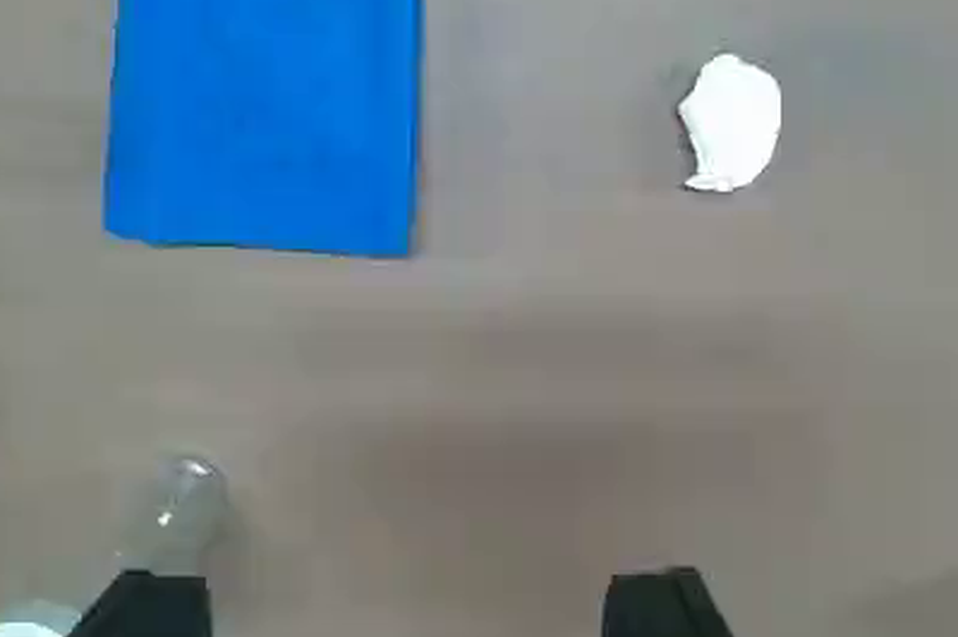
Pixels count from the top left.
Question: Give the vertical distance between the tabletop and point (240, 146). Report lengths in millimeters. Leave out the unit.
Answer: 16

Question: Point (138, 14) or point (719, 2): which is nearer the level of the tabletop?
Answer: point (719, 2)

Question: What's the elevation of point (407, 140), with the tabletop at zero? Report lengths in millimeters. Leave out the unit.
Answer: 17

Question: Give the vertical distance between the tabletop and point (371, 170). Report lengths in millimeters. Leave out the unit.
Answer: 16

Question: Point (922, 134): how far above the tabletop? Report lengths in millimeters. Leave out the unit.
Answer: 0

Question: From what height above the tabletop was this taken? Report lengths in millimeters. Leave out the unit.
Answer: 579

